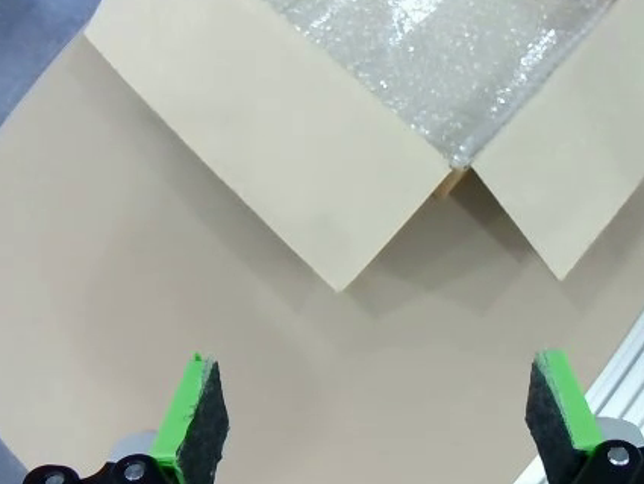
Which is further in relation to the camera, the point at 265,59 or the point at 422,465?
the point at 422,465

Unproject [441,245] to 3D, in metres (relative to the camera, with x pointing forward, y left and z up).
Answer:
(0.453, -0.100, -0.003)

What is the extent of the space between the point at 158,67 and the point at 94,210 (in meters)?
0.15

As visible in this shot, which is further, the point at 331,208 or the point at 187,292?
the point at 187,292

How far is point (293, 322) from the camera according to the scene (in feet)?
1.49

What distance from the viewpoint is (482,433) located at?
431 mm

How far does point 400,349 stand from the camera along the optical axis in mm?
446

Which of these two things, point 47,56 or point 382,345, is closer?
point 382,345

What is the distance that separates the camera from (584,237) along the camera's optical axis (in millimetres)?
382

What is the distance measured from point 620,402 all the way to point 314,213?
42.7cm

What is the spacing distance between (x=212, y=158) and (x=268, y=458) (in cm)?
25.3

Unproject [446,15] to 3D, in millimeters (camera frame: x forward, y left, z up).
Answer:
(471, -114, 209)

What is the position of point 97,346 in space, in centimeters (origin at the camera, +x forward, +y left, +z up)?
(46.5, 20.3, -9.6)

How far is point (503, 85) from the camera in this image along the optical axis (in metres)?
0.46

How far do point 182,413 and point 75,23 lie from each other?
1759 mm

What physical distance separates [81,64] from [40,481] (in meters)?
0.50

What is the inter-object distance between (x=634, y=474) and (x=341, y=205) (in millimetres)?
313

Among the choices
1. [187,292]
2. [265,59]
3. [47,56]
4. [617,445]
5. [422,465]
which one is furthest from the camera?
[47,56]

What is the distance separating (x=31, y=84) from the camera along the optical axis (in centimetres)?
151.5

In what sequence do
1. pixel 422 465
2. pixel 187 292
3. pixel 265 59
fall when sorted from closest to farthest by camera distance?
pixel 265 59, pixel 422 465, pixel 187 292

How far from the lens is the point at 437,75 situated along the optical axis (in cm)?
46.4

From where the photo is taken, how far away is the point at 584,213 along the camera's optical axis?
378mm

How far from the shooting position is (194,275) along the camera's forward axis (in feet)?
1.53
